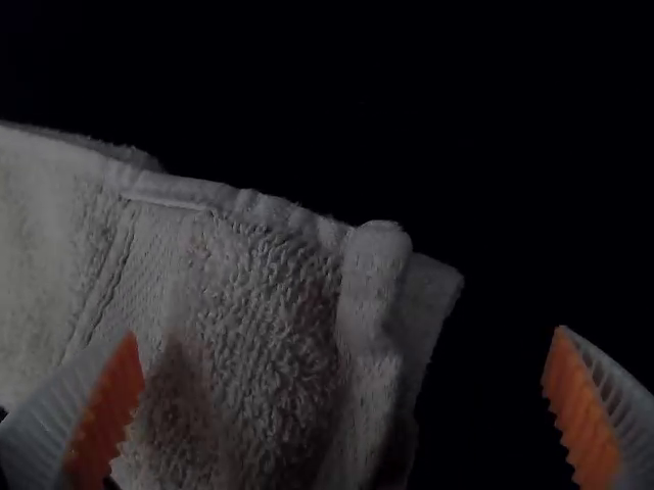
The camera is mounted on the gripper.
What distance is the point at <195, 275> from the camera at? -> 13.1 cm
